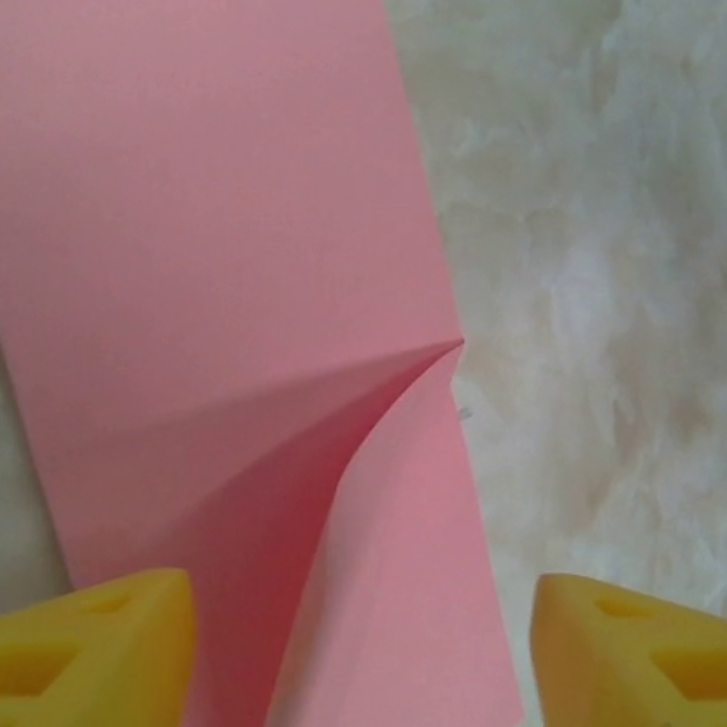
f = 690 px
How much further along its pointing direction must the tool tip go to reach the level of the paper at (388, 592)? Roughly 4.3 centimeters.
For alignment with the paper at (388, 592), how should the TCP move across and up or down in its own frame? Right: 0.5 centimeters; down: 4.1 centimeters.
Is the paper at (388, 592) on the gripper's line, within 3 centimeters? no
